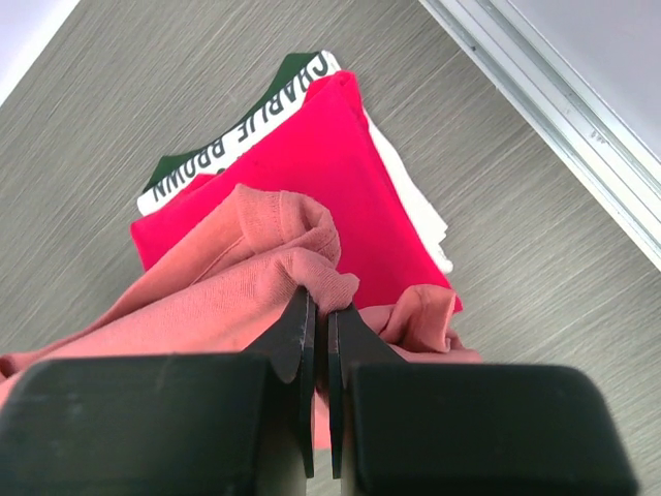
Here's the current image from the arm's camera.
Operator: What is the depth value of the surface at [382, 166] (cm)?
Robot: 31 centimetres
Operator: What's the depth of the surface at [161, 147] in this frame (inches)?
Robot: 16 inches
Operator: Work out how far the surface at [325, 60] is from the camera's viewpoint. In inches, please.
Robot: 13 inches
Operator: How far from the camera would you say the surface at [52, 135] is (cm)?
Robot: 45 centimetres
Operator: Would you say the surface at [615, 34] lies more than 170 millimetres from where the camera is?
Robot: Yes
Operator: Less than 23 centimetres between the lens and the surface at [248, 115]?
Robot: No
